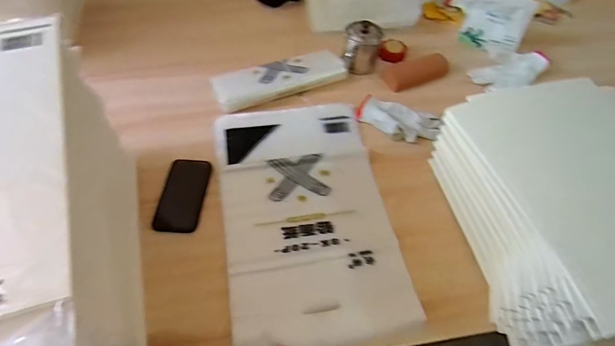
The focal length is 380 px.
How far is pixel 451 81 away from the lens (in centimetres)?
87.4

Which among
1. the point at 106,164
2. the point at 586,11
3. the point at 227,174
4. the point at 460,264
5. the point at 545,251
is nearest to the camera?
the point at 545,251

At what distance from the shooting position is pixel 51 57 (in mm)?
421

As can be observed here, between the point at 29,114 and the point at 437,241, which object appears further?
the point at 437,241

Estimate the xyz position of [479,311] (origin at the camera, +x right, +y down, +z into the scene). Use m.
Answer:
(0.263, 0.212, 0.576)

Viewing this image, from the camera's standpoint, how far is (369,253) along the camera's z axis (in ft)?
2.046

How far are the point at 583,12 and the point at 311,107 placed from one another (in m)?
1.112

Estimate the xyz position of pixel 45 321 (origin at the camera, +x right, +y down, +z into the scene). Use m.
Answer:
(-0.185, 0.104, 0.265)

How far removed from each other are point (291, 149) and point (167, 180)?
0.780 feet

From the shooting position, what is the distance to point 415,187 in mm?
713

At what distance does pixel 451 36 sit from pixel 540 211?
1.595ft

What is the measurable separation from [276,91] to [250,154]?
162 millimetres

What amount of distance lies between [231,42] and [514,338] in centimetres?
94.1

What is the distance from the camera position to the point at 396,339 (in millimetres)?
555

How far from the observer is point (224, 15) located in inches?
41.51

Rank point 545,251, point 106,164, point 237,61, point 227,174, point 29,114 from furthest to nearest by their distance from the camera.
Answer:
point 237,61 → point 227,174 → point 106,164 → point 545,251 → point 29,114

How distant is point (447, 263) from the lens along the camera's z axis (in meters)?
0.623

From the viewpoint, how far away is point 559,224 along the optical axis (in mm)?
683

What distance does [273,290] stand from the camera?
1.917ft

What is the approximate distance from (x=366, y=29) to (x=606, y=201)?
557 mm

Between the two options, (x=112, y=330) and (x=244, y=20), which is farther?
(x=244, y=20)

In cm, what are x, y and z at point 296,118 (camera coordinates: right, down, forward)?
(-2.2, -11.3, 78.4)

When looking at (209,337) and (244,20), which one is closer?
(209,337)
